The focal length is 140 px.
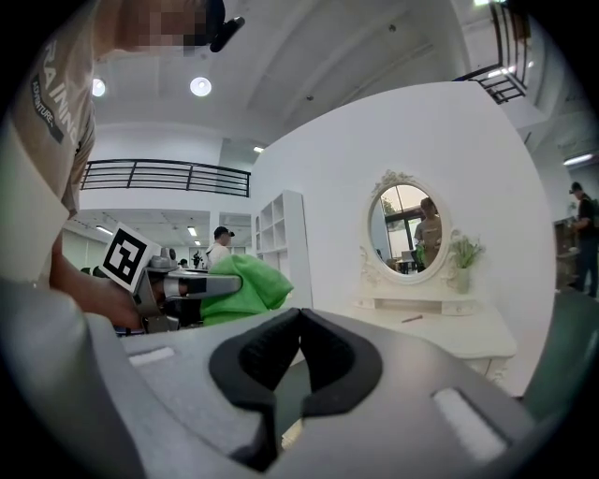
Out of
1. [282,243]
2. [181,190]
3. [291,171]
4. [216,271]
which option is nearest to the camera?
[216,271]

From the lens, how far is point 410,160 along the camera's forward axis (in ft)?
2.34

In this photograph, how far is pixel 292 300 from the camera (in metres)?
1.36

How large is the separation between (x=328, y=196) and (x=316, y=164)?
0.45 meters

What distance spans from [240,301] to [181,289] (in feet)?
0.27

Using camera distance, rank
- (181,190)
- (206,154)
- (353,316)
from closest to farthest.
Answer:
(353,316)
(181,190)
(206,154)

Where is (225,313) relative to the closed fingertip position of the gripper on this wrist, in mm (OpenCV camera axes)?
(-102, 55, 67)

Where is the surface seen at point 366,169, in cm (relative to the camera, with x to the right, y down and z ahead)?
(51.8, -54.4, 98.9)

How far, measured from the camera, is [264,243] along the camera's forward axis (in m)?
2.00

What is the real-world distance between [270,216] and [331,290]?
127.9cm

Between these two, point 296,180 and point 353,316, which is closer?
point 353,316

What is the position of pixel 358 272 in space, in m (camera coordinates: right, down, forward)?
(0.455, 0.268, 1.041)

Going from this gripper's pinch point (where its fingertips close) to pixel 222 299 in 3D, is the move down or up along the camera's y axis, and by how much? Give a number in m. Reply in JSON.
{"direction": "down", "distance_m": 0.036}

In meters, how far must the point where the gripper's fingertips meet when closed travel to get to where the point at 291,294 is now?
1.37

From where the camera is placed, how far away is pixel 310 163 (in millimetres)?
1558

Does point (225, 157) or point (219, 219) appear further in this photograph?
point (225, 157)

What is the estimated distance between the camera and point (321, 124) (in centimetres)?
140.4

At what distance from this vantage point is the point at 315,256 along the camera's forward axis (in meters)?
1.47

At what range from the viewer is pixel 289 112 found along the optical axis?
383.7cm

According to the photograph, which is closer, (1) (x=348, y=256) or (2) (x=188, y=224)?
(1) (x=348, y=256)

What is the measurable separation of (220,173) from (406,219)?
4.08 meters

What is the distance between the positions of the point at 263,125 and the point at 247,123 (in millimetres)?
553

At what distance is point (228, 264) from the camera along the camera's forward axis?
0.681ft

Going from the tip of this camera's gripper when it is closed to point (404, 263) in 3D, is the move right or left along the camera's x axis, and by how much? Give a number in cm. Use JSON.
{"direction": "right", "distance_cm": 67.4}

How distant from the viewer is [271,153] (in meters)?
2.48

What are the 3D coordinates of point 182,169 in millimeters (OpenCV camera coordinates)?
(-2882, -1686, 2644)

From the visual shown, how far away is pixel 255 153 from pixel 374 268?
5.01 m
